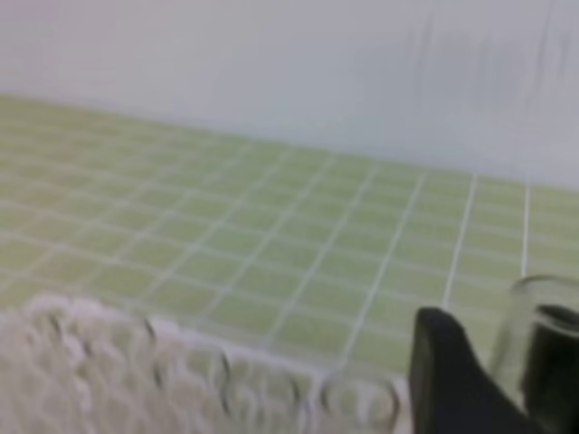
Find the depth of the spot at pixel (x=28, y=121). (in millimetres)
647mm
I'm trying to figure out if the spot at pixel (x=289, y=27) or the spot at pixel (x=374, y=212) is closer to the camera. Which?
the spot at pixel (x=374, y=212)
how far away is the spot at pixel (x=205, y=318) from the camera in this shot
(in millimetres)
355mm
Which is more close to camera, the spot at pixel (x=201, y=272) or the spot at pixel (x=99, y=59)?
the spot at pixel (x=201, y=272)
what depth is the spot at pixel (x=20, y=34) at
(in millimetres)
686mm
